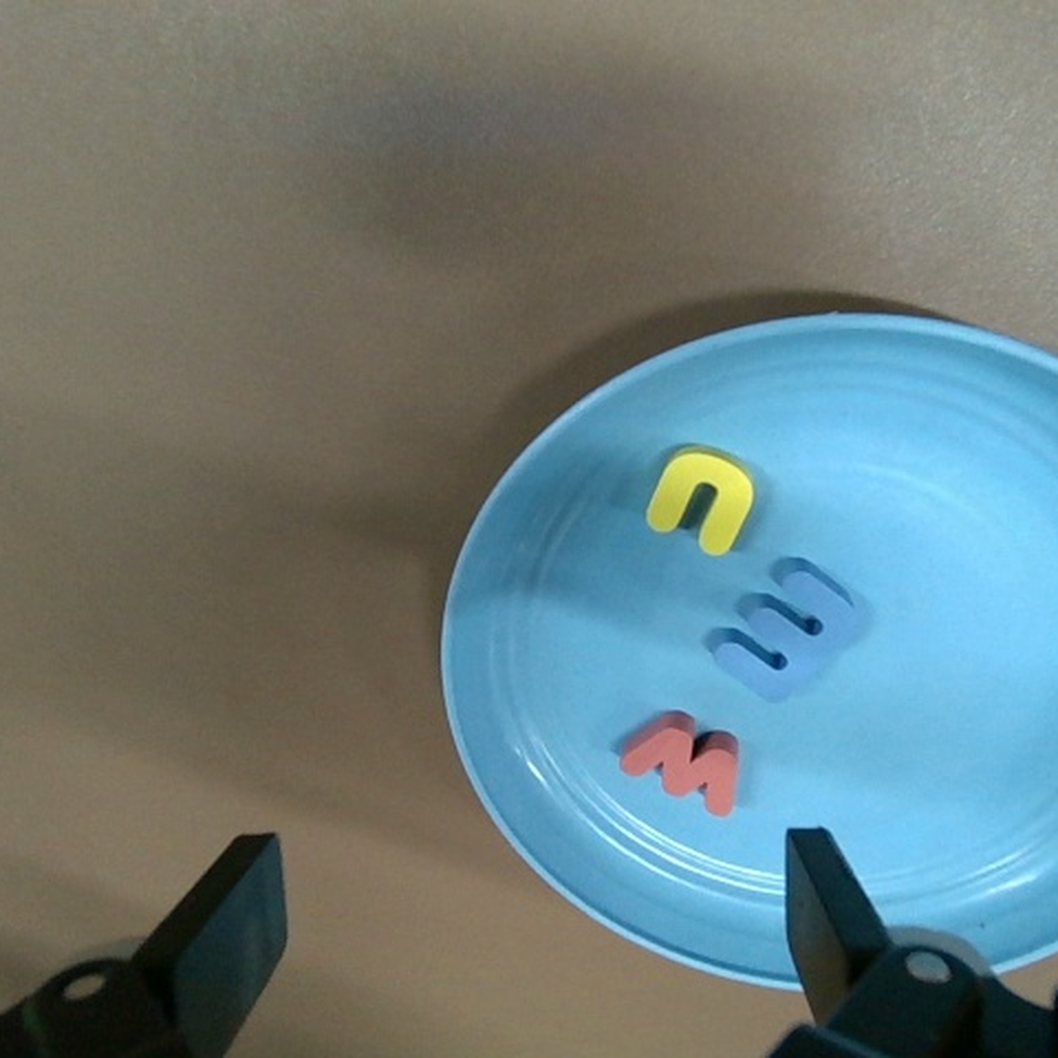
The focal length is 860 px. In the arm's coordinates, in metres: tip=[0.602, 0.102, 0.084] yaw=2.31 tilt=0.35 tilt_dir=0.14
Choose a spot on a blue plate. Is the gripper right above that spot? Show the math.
Blue plate: pixel (1052, 660)
Where the gripper would land: (610, 633)
Error right in the picture ≈ 0.115 m
Error up in the picture ≈ 0.003 m
Picture right, in the arm's axes = (cos(yaw), sin(yaw)) = (cos(2.31), sin(2.31)) = (-0.674, 0.739)
Picture up, in the arm's axes = (-sin(yaw), cos(yaw)) = (-0.739, -0.674)
Move = error right * picture right + error up * picture up = 0.115 * (-0.674, 0.739) + 0.003 * (-0.739, -0.674) = (-0.080, 0.083) m
Goal = tip + move = (0.602, 0.102) + (-0.080, 0.083) = (0.522, 0.185) m
Distance to move = sqrt((-0.080)^2 + 0.083^2) = 0.115 m
Lined up (within 0.02 m)? 0.115 >= 0.02, so no
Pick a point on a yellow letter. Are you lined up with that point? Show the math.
Yellow letter: pixel (708, 466)
Where the gripper would land: (610, 633)
Error right in the picture ≈ 0.025 m
Error up in the picture ≈ 0.053 m
Picture right, in the arm's axes = (cos(yaw), sin(yaw)) = (cos(2.31), sin(2.31)) = (-0.674, 0.739)
Picture up, in the arm's axes = (-sin(yaw), cos(yaw)) = (-0.739, -0.674)
Move = error right * picture right + error up * picture up = 0.025 * (-0.674, 0.739) + 0.053 * (-0.739, -0.674) = (-0.056, -0.017) m
Goal = tip + move = (0.602, 0.102) + (-0.056, -0.017) = (0.546, 0.085) m
Distance to move = sqrt((-0.056)^2 + (-0.017)^2) = 0.059 m
Lined up (within 0.02 m)? 0.059 >= 0.02, so no
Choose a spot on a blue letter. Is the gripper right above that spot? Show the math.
Blue letter: pixel (785, 627)
Where the gripper would land: (610, 633)
Error right in the picture ≈ 0.048 m
Error up in the picture ≈ 0.011 m
Picture right, in the arm's axes = (cos(yaw), sin(yaw)) = (cos(2.31), sin(2.31)) = (-0.674, 0.739)
Picture up, in the arm's axes = (-sin(yaw), cos(yaw)) = (-0.739, -0.674)
Move = error right * picture right + error up * picture up = 0.048 * (-0.674, 0.739) + 0.011 * (-0.739, -0.674) = (-0.040, 0.028) m
Goal = tip + move = (0.602, 0.102) + (-0.040, 0.028) = (0.562, 0.130) m
Distance to move = sqrt((-0.040)^2 + 0.028^2) = 0.049 m
Lined up (within 0.02 m)? 0.049 >= 0.02, so no
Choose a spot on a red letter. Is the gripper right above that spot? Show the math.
Red letter: pixel (679, 765)
Where the gripper would land: (610, 633)
Error right in the picture ≈ 0.022 m
Error up in the picture ≈ -0.039 m
Picture right, in the arm's axes = (cos(yaw), sin(yaw)) = (cos(2.31), sin(2.31)) = (-0.674, 0.739)
Picture up, in the arm's axes = (-sin(yaw), cos(yaw)) = (-0.739, -0.674)
Move = error right * picture right + error up * picture up = 0.022 * (-0.674, 0.739) + (-0.039) * (-0.739, -0.674) = (0.014, 0.043) m
Goal = tip + move = (0.602, 0.102) + (0.014, 0.043) = (0.616, 0.145) m
Distance to move = sqrt(0.014^2 + 0.043^2) = 0.045 m
Lined up (within 0.02 m)? 0.045 >= 0.02, so no
